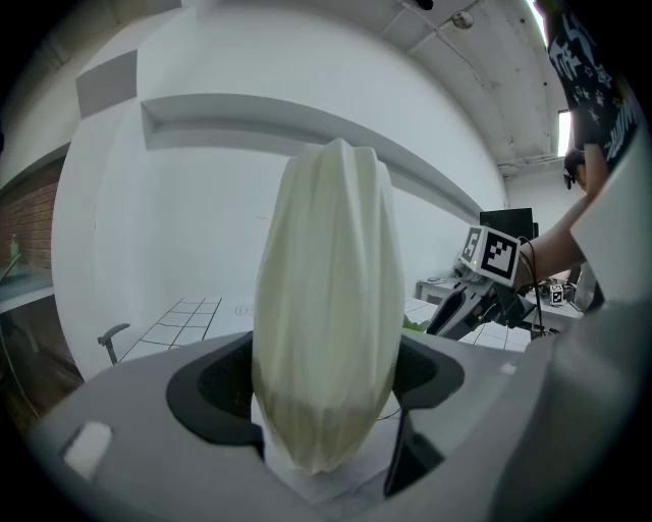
[request] Can you tell how far the surface at (x=222, y=180) is from the camera?
[reply] Close to 0.505 m.
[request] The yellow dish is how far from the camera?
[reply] This photo doesn't show any yellow dish.
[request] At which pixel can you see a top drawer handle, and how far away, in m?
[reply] There isn't a top drawer handle in this view.
[request] dist the vase seen at (x=326, y=306) to the surface at (x=213, y=243)?
[reply] About 0.620 m.
